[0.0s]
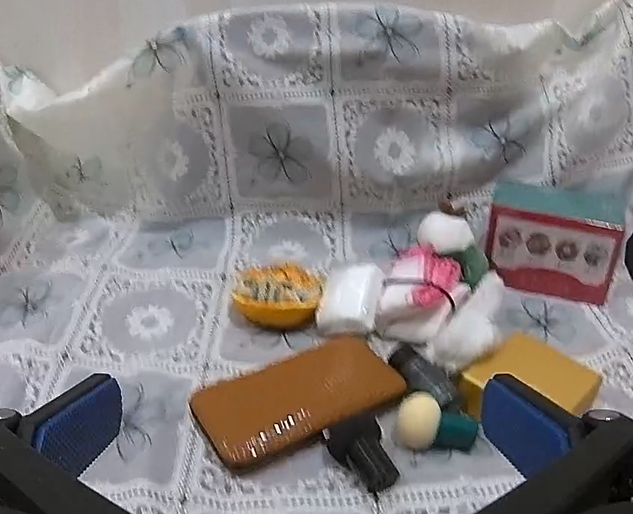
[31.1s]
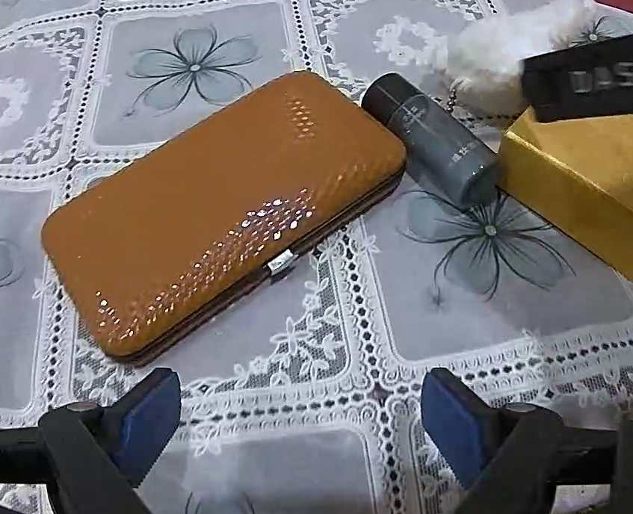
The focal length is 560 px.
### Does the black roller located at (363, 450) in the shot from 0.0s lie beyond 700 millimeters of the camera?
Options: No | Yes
No

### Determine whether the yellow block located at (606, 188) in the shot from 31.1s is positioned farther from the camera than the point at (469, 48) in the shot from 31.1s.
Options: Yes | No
No

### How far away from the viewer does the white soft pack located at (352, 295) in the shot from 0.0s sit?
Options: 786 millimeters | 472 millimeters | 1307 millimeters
472 millimeters

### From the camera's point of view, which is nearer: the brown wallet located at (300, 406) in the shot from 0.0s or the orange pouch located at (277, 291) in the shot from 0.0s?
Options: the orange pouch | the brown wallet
the brown wallet

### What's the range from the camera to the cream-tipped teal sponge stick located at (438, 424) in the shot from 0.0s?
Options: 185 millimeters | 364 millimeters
364 millimeters

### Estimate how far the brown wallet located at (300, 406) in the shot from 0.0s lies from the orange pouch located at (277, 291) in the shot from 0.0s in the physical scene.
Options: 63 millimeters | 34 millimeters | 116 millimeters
116 millimeters

